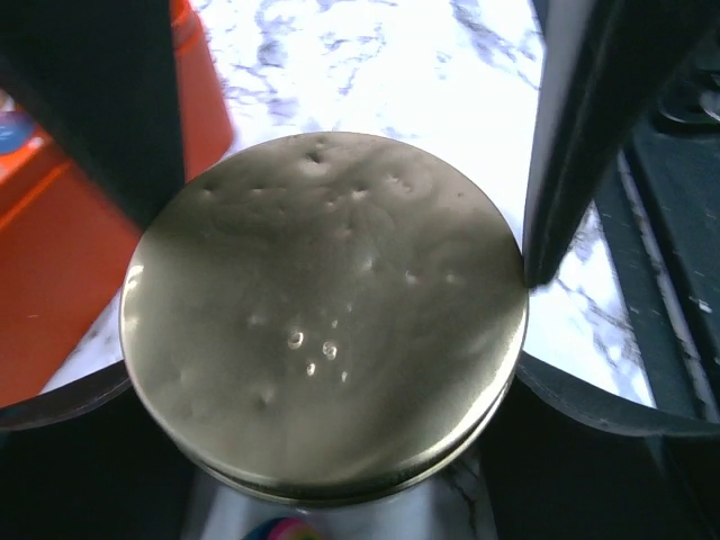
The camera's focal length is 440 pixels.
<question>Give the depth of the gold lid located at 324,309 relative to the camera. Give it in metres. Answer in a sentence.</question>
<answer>The estimated depth of the gold lid located at 324,309 from the camera is 0.084m.</answer>
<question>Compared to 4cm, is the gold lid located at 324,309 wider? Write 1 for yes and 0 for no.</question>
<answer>1</answer>
